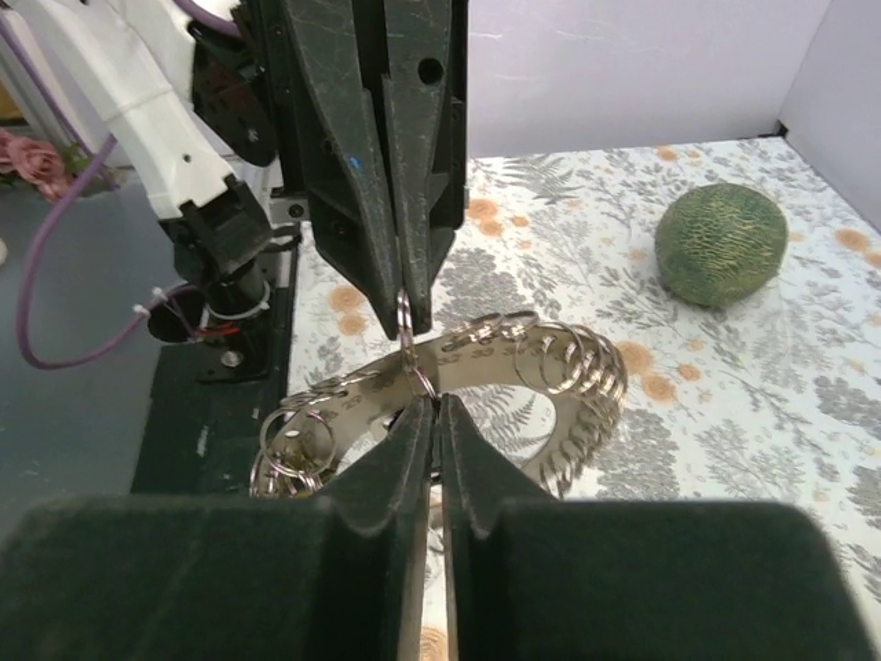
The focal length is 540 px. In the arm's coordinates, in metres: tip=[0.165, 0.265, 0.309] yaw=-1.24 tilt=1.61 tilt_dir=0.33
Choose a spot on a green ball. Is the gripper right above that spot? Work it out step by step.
Green ball: pixel (720, 237)
Spot straight below the gripper: (442, 655)
Gap right in the image: about 0.256 m
Gap up in the image: about 0.313 m
Image right, in the arm's axes = (cos(yaw), sin(yaw)) = (cos(-1.24), sin(-1.24)) = (0.325, -0.946)
Image up, in the arm's axes = (-sin(yaw), cos(yaw)) = (0.946, 0.325)
Move = gap right * image right + gap up * image up = 0.256 * (0.325, -0.946) + 0.313 * (0.946, 0.325) = (0.379, -0.140) m
New position = tip + move = (0.165, 0.265) + (0.379, -0.140) = (0.544, 0.125) m
Distance to move = sqrt(0.379^2 + (-0.140)^2) = 0.404 m
Lined up (within 0.02 m)? 0.404 >= 0.02, so no
